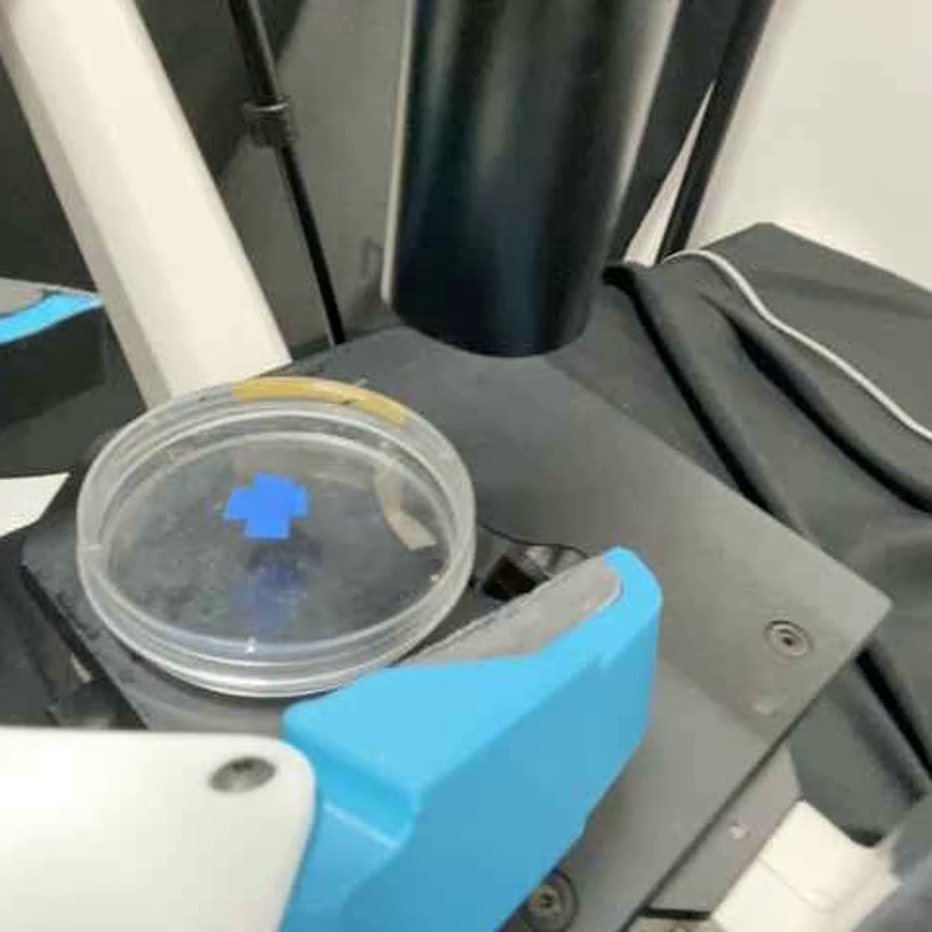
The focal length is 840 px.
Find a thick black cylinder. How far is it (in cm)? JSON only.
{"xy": [523, 92], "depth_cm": 14.1}
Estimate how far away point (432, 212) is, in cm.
15.8
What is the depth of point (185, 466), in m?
0.233
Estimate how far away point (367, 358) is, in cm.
29.9
